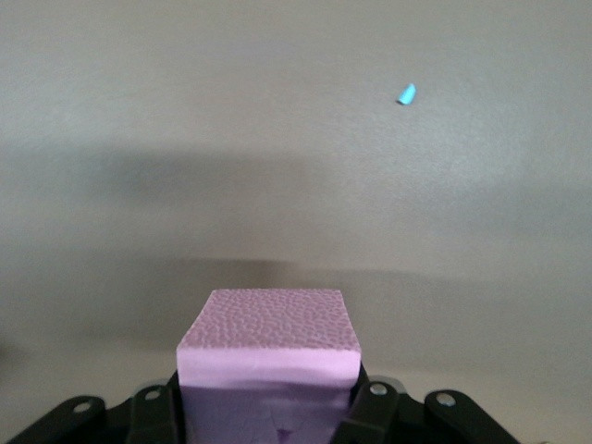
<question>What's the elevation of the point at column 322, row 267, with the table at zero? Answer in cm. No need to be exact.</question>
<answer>0 cm</answer>
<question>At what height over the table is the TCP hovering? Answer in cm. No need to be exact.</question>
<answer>7 cm</answer>
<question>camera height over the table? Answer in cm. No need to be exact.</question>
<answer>22 cm</answer>
